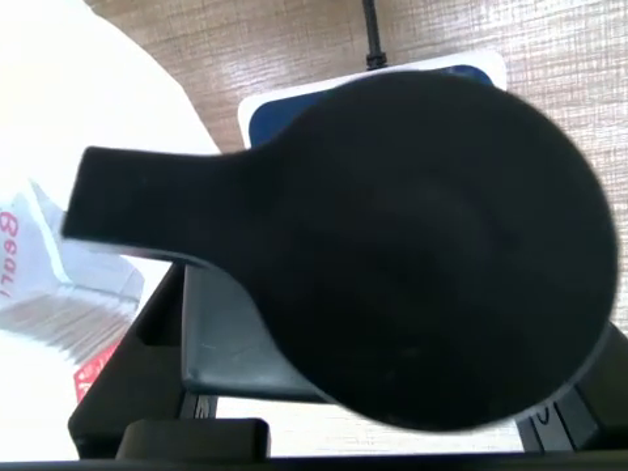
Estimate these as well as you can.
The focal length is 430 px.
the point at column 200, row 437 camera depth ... 63 mm
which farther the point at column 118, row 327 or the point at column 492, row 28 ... The point at column 118, row 327
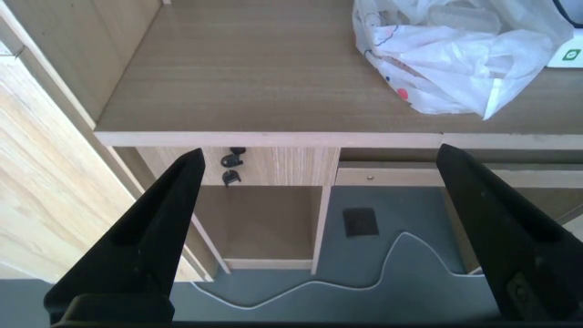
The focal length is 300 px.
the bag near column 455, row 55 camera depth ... 325 mm
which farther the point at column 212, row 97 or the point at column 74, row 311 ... The point at column 212, row 97
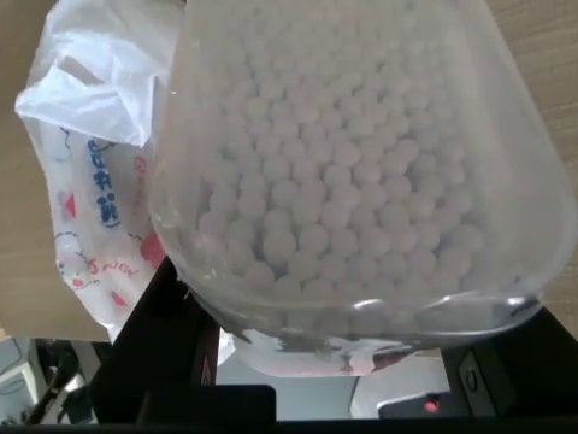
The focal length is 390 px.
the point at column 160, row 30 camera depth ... 255 mm
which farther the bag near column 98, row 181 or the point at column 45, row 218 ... The point at column 45, row 218
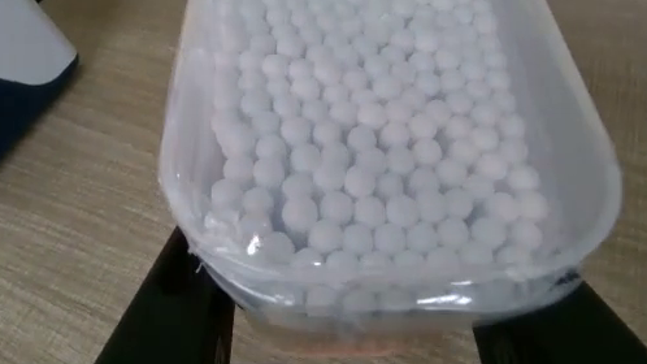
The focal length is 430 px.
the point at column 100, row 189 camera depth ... 167 mm
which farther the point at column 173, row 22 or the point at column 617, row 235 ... The point at column 173, row 22
